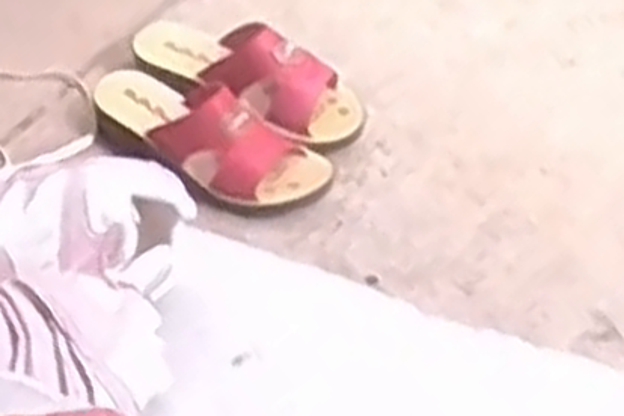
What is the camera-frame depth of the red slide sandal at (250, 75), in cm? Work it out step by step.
Opposite edges: (139, 30), (364, 125)
Real span across the view: about 22.4 cm
Span in pixels = sqrt((364 - 139)^2 + (125 - 30)^2) = 244 px
Focal length: about 1200 px
Distance = focal length * real span / span in pixels = 1200 * 22.4 / 244 = 110.2 cm
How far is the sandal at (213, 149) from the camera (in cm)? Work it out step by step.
Opposite edges: (102, 77), (320, 194)
Real span across the view: about 21.7 cm
Span in pixels = sqrt((320 - 102)^2 + (194 - 77)^2) = 247 px
Distance = focal length * real span / span in pixels = 1200 * 21.7 / 247 = 105.4 cm
